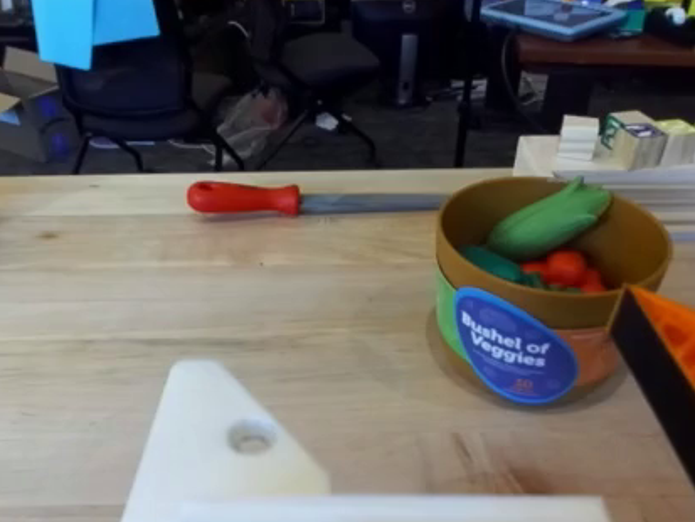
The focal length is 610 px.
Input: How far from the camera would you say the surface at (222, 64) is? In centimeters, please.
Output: Approximately 281.0 cm
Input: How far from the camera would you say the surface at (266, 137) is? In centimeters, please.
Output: Approximately 283.9 cm
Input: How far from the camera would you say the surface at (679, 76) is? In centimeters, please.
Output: Approximately 329.5 cm
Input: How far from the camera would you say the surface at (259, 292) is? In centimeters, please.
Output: Approximately 48.9 cm
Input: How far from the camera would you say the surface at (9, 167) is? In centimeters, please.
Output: Approximately 275.1 cm
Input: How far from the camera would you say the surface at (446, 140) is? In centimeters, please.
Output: Approximately 292.5 cm
